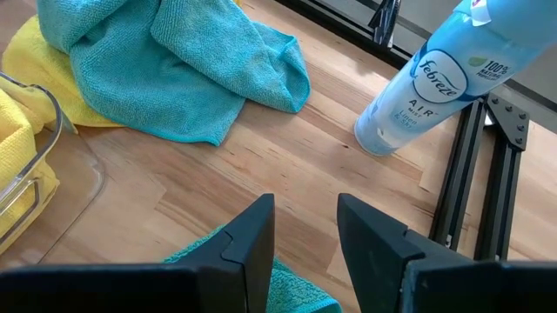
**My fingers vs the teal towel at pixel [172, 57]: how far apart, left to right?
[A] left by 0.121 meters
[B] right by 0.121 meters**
A

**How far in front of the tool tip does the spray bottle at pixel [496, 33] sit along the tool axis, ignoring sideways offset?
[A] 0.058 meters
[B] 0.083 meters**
B

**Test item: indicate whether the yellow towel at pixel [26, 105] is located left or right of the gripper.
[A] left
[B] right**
A

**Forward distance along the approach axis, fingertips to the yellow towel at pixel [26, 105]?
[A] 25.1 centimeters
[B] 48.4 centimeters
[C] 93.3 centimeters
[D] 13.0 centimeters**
D

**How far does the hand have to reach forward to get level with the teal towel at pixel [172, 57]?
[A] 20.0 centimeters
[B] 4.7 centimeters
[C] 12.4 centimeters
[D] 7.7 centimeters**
A

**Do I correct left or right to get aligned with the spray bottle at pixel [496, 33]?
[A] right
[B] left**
A

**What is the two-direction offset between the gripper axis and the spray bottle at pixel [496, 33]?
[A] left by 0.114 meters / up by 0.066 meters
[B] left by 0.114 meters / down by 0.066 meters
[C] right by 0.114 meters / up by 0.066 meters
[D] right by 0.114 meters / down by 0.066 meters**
C

